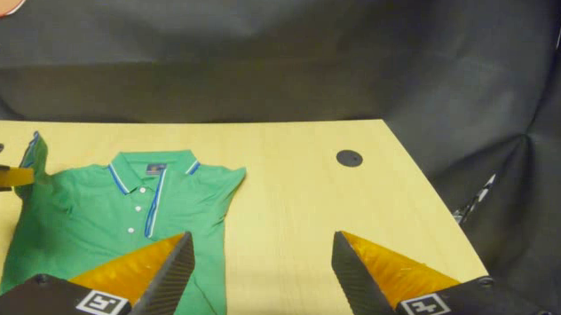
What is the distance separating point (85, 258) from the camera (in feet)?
1.026

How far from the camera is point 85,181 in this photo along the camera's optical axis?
437mm

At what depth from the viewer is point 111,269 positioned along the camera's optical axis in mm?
102

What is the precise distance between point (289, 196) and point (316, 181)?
60mm

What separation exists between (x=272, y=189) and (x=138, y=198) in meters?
0.216

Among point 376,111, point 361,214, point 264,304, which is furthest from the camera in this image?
point 376,111

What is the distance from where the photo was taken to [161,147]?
0.539 m

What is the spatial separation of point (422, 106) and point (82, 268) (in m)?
0.724

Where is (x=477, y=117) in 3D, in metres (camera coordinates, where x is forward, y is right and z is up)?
(0.596, 0.487, 0.099)

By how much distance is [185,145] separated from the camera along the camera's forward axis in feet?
1.809

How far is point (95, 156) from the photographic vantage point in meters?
0.499

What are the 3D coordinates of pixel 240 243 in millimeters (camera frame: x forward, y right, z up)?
(380, -53, -133)

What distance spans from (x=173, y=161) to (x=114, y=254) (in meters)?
0.228

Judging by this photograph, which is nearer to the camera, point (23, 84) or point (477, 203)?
point (23, 84)

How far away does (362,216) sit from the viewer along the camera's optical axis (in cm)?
42.8

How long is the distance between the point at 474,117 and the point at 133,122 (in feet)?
2.659

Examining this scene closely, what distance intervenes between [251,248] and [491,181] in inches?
30.71

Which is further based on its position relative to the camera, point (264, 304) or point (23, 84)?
point (23, 84)

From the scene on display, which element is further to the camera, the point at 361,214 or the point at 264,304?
the point at 361,214

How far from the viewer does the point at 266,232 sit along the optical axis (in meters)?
0.400

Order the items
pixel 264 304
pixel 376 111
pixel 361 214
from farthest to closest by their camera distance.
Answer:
1. pixel 376 111
2. pixel 361 214
3. pixel 264 304

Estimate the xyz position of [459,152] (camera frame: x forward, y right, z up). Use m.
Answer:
(0.650, 0.459, 0.006)

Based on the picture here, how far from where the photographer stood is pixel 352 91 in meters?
0.580
